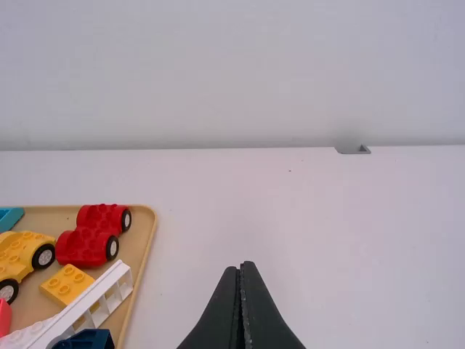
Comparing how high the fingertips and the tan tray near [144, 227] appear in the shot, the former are lower.
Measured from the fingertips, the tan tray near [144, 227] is 30.2 cm away.
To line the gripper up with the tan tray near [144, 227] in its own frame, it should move 12.4 cm left and 14.8 cm down.
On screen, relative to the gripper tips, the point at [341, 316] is lower.
